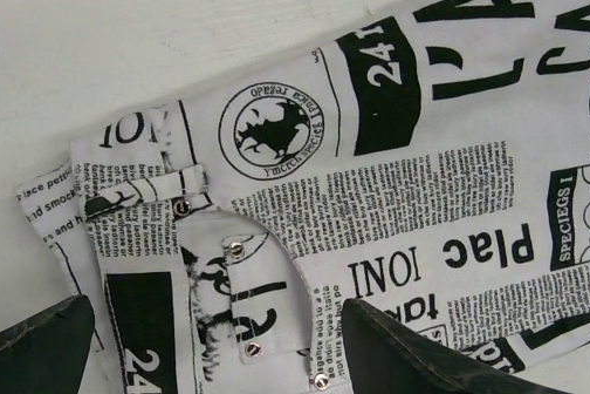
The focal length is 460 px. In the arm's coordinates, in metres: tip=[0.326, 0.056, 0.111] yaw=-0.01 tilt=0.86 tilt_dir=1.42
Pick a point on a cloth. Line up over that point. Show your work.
Cloth: at (418, 165)
Going straight down, the gripper lands at: (197, 286)
Offset right in the picture ≈ 0.117 m
Offset up in the picture ≈ 0.062 m
Picture right, in the arm's axes = (cos(yaw), sin(yaw)) = (cos(-0.01), sin(-0.01)) = (1.000, -0.010)
Picture up, in the arm's axes = (-sin(yaw), cos(yaw)) = (0.010, 1.000)
Move = offset right * picture right + offset up * picture up = 0.117 * (1.000, -0.010) + 0.062 * (0.010, 1.000) = (0.118, 0.061) m
Goal = tip + move = (0.326, 0.056) + (0.118, 0.061) = (0.444, 0.117) m
Distance to move = sqrt(0.118^2 + 0.061^2) = 0.133 m
Lined up to begin with (within 0.02 m)? 0.133 >= 0.02, so no
